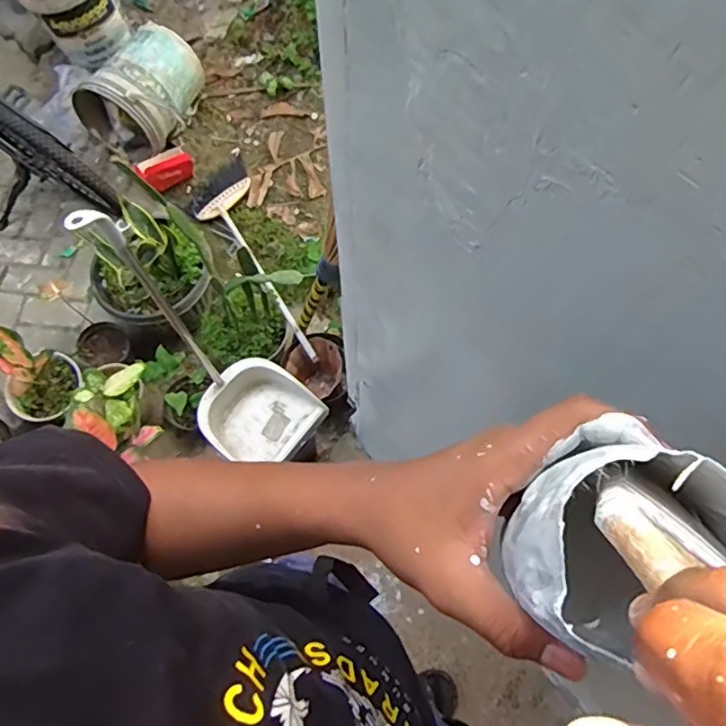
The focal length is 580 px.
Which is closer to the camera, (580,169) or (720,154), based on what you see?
(720,154)

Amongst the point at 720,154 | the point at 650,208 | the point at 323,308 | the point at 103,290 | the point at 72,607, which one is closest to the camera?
the point at 72,607

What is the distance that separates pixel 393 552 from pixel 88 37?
2.351 m

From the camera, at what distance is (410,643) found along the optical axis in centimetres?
142.8

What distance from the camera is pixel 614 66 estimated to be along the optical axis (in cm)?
32.2

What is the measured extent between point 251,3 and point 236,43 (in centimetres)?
17.0

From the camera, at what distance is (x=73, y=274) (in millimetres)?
1925

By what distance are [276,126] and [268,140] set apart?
0.248ft

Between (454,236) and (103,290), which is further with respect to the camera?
(103,290)

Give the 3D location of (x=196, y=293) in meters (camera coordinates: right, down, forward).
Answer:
(-0.466, -0.195, 1.612)

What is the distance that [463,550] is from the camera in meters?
0.268

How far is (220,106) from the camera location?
85.55 inches

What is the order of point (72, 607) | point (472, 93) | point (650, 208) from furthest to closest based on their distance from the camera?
point (472, 93)
point (650, 208)
point (72, 607)

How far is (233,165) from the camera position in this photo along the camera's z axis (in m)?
2.116

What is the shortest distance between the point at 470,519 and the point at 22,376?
5.217 ft

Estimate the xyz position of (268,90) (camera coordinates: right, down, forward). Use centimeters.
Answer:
(-35.3, -101.5, 214.5)

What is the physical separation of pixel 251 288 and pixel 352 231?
86.7 centimetres

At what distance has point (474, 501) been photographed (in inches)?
10.62

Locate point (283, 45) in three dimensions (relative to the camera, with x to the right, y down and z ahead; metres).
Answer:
(-0.296, -1.184, 2.147)

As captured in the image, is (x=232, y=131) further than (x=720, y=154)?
Yes

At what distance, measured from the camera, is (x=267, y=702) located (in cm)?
26.8

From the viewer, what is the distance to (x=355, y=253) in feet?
2.471

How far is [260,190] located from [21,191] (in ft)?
2.552
